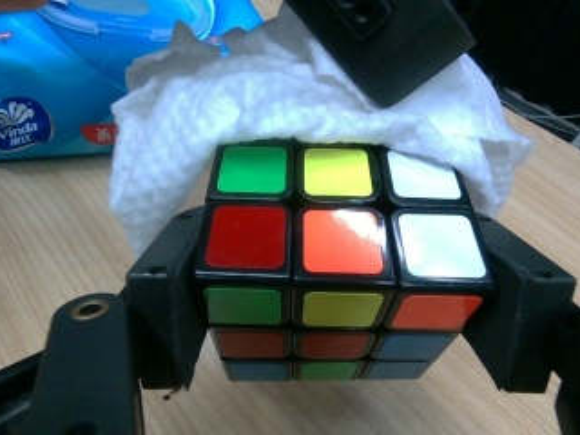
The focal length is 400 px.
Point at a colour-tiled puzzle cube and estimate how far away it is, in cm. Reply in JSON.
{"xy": [341, 272], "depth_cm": 6.4}
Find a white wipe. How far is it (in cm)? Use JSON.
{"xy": [205, 100], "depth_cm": 9.9}
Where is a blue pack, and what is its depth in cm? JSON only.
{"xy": [22, 69], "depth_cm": 19.8}
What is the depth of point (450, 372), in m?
0.185
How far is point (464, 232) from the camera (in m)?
0.071
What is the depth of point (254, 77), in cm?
9.9
